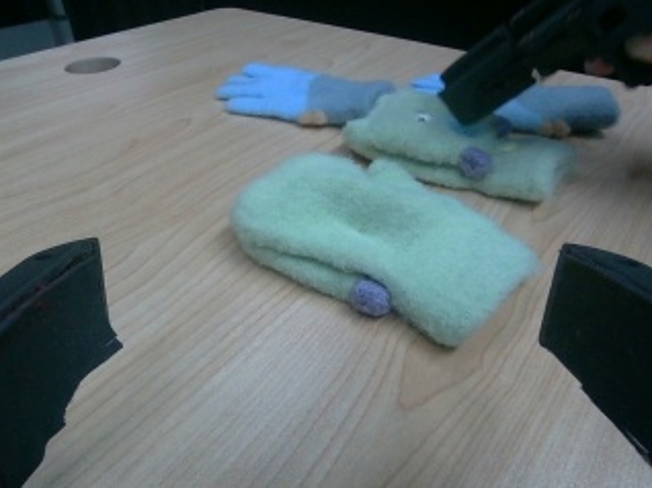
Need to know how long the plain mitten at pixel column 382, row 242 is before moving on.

About 11 centimeters.

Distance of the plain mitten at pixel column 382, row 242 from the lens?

About 18 centimeters.

